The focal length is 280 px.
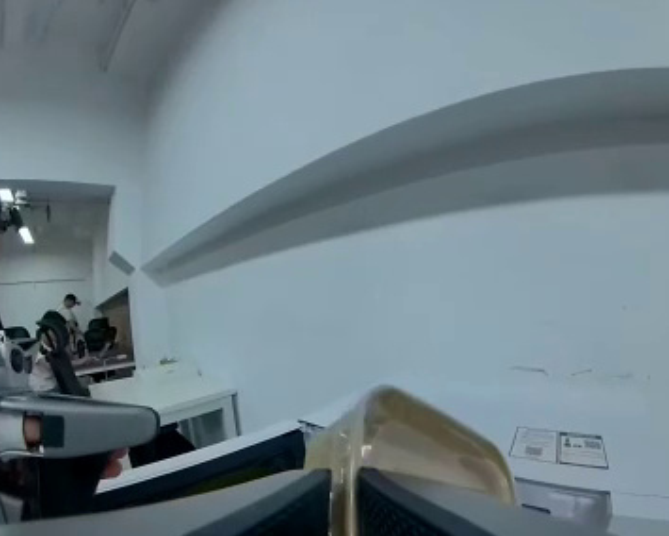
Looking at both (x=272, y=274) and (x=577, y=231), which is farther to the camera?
(x=272, y=274)

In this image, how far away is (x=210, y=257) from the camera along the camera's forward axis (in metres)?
1.446

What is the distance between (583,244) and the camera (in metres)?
0.434

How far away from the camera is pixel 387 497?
0.232 ft

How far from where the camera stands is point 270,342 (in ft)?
3.493

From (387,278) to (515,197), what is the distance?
0.353m

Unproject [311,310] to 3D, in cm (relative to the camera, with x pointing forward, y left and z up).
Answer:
(91.2, 7.4, -13.5)

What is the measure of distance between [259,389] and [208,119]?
48.57 inches

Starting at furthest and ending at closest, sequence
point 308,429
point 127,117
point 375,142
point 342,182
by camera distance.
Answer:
point 127,117
point 342,182
point 375,142
point 308,429

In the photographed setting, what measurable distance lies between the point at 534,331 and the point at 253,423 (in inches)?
47.16

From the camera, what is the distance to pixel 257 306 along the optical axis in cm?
113.1

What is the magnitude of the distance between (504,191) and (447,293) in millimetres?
250

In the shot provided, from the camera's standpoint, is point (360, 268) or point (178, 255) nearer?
point (360, 268)

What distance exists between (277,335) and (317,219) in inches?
17.58

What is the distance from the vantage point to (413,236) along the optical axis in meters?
0.682

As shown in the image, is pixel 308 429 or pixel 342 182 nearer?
pixel 308 429

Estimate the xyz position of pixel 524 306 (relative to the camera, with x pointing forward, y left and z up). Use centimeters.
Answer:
(49.8, -37.9, -6.2)

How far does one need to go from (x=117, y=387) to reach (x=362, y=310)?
1.475 m

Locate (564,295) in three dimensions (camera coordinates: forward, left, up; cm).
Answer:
(44.9, -43.5, -3.2)

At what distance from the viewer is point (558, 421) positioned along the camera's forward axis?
0.234 m

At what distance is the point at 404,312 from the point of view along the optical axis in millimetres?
685

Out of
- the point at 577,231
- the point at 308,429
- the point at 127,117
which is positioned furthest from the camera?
the point at 127,117

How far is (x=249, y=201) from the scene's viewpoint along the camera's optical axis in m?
0.978
